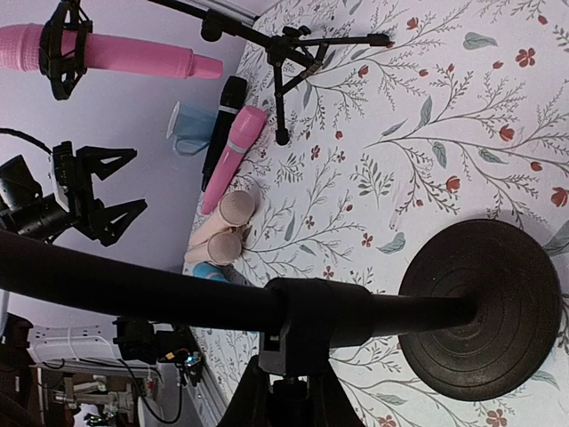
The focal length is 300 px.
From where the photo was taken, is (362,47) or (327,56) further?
(327,56)

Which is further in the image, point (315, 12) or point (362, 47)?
point (315, 12)

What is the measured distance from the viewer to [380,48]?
0.891ft

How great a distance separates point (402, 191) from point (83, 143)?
26.32 inches

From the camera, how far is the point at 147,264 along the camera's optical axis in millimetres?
716

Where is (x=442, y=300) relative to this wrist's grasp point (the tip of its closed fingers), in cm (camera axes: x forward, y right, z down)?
(3.4, 7.3, -1.0)

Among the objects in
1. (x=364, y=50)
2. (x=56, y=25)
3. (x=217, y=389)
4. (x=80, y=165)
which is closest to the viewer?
(x=56, y=25)

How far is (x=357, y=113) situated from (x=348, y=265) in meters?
0.15

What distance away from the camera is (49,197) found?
1.080 feet

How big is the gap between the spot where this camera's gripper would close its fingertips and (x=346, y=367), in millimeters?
173

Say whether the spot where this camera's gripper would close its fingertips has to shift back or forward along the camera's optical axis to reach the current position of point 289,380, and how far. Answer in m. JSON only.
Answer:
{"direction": "back", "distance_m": 0.019}

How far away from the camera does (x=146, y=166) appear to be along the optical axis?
66.6cm

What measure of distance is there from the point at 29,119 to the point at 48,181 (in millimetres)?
151

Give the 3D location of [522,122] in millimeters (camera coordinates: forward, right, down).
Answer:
(148, 153, -58)

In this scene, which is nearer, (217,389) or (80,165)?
(80,165)

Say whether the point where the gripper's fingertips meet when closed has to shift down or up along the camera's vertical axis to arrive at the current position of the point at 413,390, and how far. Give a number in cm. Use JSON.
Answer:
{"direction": "down", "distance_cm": 7.5}

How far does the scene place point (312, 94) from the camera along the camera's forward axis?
361mm

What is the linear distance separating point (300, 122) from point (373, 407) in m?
0.32

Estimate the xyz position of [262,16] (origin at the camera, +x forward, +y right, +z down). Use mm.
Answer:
(598, -52, -449)

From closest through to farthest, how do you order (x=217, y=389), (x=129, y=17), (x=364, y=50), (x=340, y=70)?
(x=364, y=50), (x=340, y=70), (x=217, y=389), (x=129, y=17)

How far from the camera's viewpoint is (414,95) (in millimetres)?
229

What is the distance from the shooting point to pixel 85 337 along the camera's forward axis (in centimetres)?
45.2

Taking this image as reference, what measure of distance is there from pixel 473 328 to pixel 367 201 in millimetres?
142

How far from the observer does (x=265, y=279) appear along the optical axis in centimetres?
37.2

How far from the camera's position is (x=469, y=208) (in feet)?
0.58

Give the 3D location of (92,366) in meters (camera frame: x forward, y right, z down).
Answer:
(0.662, -0.549, 0.440)

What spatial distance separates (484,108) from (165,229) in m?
0.71
